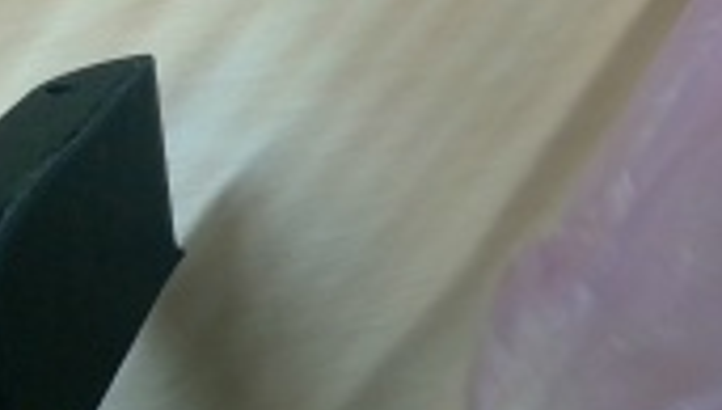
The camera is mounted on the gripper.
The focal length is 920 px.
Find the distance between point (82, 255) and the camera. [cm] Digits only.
7.8

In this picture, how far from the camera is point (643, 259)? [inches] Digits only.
3.5

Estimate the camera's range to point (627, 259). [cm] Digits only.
8.8

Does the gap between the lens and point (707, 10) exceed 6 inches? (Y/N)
N

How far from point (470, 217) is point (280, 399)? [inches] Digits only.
1.1

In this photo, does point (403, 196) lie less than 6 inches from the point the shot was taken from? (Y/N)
Y

